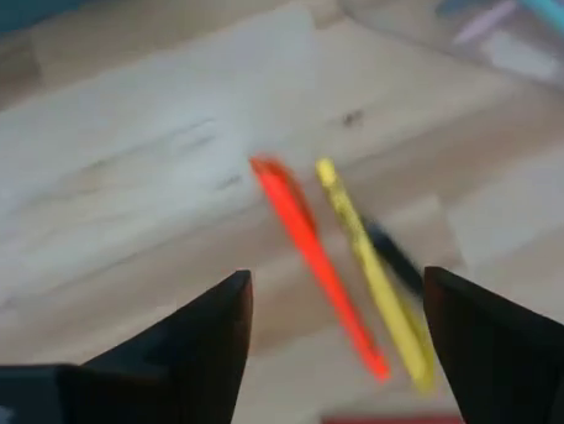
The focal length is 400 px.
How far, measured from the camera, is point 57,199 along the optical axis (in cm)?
22.0

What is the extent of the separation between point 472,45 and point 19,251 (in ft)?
0.91

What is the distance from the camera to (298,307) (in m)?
0.22

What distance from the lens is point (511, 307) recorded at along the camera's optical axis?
77mm

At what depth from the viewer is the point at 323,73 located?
0.733 feet

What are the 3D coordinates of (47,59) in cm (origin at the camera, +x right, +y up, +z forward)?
(-12.8, 8.3, 22.2)

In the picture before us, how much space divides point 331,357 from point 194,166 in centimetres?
12.9

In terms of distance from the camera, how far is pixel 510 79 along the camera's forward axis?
0.735 ft

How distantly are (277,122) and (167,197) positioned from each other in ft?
0.24

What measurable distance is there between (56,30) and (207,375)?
0.746ft

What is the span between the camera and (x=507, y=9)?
0.23 m

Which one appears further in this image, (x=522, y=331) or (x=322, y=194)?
(x=322, y=194)

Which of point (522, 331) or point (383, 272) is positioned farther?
point (383, 272)

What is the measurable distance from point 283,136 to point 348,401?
0.492 ft

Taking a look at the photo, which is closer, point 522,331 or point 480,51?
point 522,331

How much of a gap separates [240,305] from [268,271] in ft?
0.43

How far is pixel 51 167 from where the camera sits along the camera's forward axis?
0.22 m

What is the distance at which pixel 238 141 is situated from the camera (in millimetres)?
222

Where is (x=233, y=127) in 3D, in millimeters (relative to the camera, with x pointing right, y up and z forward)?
(-26, 46, 222)

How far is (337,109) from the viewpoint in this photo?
22.3 cm

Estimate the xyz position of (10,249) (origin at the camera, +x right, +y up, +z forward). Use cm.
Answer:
(-14.6, -2.0, 21.8)
